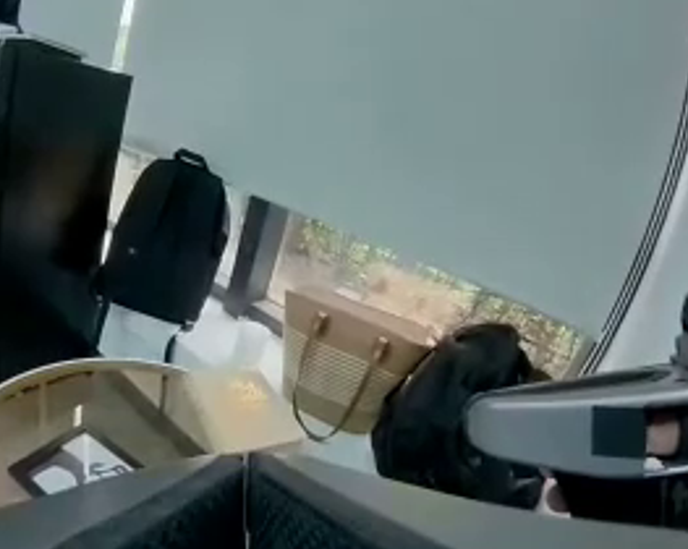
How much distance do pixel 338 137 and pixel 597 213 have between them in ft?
2.027

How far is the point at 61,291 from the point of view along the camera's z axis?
1054 mm

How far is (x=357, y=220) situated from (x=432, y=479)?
61.1 cm

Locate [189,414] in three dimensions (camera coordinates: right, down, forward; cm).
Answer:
(-28.7, 27.5, 70.0)

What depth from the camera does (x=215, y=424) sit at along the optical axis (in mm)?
651

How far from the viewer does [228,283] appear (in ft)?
4.318

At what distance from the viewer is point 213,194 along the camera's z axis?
1117 mm

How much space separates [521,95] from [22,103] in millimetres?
1175

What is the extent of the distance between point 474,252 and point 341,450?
538 mm

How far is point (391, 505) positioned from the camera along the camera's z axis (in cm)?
7.4

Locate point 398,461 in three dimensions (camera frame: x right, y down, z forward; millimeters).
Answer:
(111, 346, 719)

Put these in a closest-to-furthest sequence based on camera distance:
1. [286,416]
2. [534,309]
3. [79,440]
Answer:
[79,440] < [286,416] < [534,309]

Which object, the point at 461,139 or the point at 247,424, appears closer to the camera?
the point at 247,424

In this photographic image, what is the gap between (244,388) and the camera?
772mm

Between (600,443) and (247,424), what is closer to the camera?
(600,443)

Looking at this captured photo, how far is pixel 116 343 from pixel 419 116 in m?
1.162

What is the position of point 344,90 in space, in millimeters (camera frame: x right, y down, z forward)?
(13, -473, 974)

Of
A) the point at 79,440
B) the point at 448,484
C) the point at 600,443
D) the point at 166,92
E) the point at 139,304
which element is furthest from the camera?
the point at 166,92

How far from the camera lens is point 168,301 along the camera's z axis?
3.481ft

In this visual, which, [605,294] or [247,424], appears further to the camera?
[605,294]

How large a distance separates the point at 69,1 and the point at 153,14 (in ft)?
2.697

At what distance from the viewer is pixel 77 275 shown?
109.2 cm

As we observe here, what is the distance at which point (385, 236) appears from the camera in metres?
0.982
